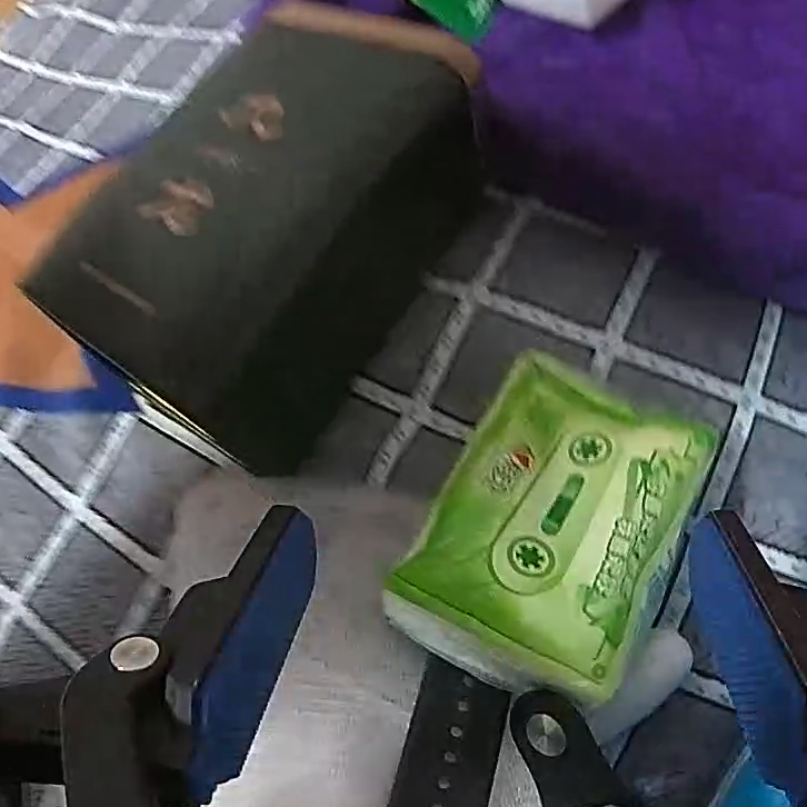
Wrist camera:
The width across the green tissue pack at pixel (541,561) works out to 5.2 centimeters.
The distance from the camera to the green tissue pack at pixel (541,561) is 13.3 centimeters.
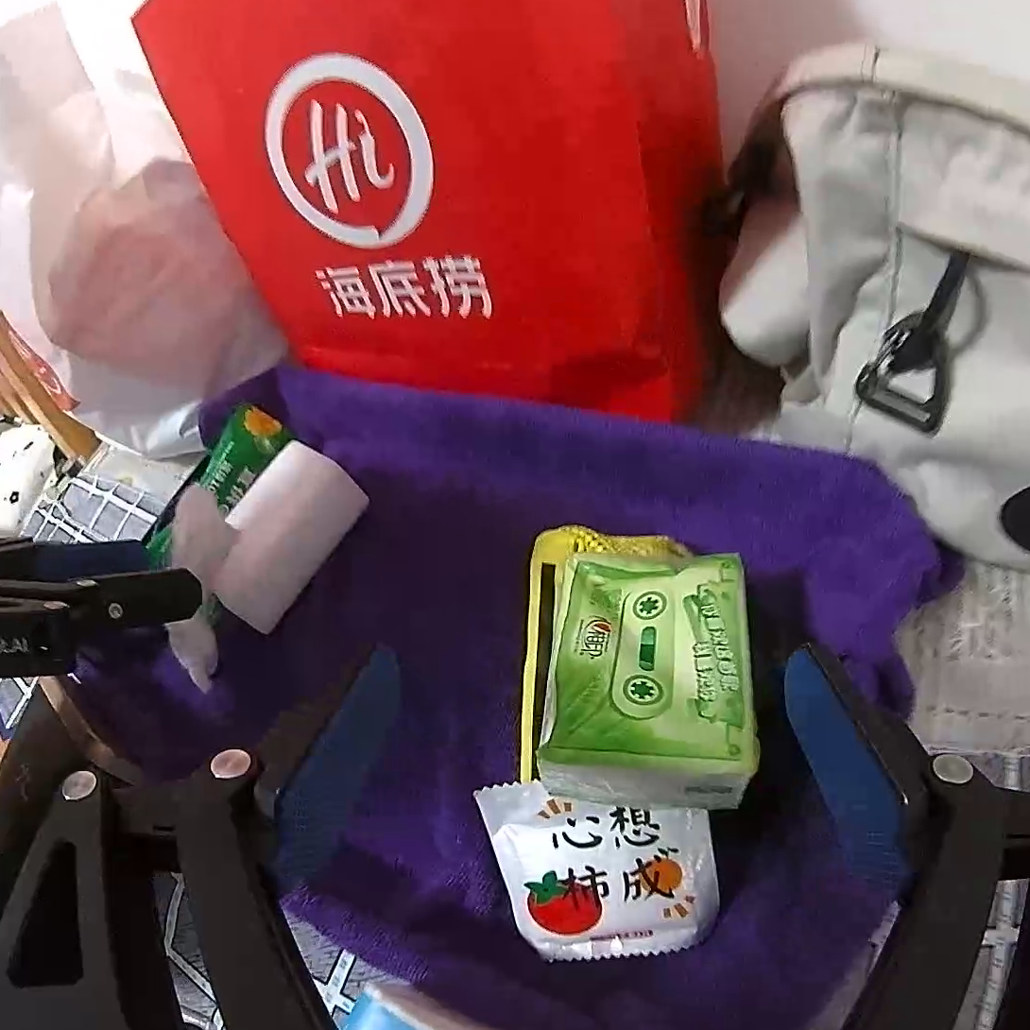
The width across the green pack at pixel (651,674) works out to 5.2 centimeters.
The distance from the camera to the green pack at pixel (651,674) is 14.3 centimeters.
